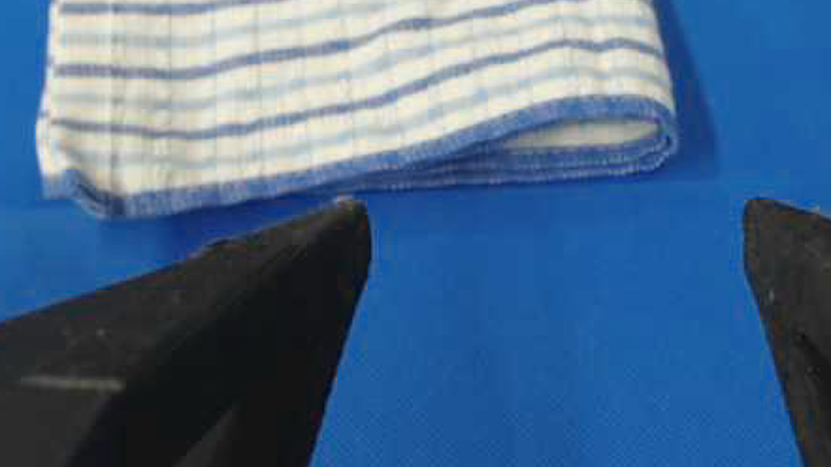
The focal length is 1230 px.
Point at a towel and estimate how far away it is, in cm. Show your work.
Position in the image: (355, 21)
Edge pixels: (45, 52), (653, 3)
Size in the image = sqrt((653 - 45)**2 + (52 - 3)**2) = 610 px
Actual size ~ 18.3 cm
Depth = focal length * actual size / size in the image = 1230 * 18.3 / 610 = 36.9 cm
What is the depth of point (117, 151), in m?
0.340
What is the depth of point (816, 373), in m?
0.137
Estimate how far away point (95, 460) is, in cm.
8.0
